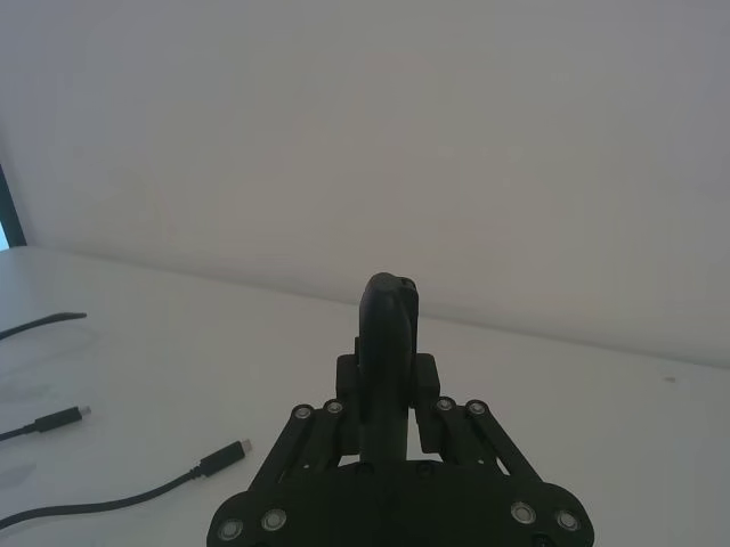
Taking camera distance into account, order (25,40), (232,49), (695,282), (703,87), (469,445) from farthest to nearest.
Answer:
1. (25,40)
2. (232,49)
3. (695,282)
4. (703,87)
5. (469,445)

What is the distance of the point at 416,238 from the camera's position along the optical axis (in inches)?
18.51

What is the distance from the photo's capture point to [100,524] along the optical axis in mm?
263

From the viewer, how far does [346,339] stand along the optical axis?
1.423ft

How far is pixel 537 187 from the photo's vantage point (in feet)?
1.348

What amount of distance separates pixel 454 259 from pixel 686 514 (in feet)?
0.893

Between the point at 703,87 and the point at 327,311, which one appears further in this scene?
the point at 327,311

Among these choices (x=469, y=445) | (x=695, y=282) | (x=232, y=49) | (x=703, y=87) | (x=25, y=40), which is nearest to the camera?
(x=469, y=445)

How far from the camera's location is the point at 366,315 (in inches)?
5.64

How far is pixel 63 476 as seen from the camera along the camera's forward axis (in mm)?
290

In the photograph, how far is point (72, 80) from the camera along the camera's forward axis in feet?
1.784

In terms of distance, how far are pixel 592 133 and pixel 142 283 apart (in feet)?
1.675

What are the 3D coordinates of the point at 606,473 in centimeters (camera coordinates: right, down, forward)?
(16.2, 13.3, 29.6)

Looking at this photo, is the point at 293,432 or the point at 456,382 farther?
the point at 456,382

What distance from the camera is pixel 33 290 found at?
0.530 metres

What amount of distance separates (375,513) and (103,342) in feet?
1.359

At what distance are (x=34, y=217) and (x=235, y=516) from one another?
0.761 meters

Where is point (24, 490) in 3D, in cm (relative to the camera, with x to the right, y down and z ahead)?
(-21.3, 13.7, 28.1)

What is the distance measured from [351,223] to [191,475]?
29.4 centimetres

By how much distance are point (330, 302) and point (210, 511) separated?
270 millimetres

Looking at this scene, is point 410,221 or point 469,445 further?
point 410,221

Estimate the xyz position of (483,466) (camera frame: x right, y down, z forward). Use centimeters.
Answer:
(3.2, 5.1, 11.8)

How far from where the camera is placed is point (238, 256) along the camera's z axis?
569 mm
